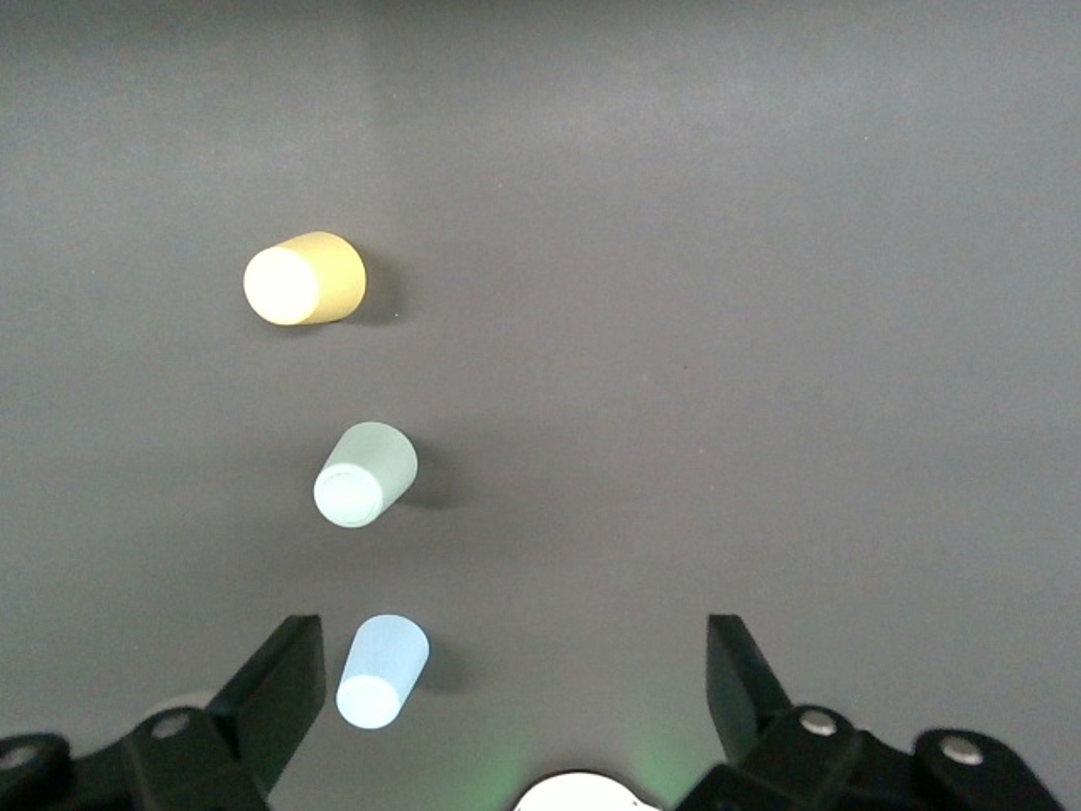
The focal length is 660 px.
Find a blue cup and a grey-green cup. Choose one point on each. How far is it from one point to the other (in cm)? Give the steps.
Blue cup: pixel (382, 671), depth ≈ 57.9 cm
Grey-green cup: pixel (363, 473), depth ≈ 49.7 cm
Difference across the image ≈ 18.5 cm
Depth difference = 57.9 − 49.7 = 8.2 cm
Distance = √(difference across the image² + depth difference²) = √(18.5² + 8.2²) = 20.2 cm
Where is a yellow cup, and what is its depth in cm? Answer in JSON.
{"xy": [304, 279], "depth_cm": 47.1}
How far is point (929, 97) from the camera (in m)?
0.51
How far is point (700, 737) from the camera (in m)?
0.68
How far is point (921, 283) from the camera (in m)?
0.55
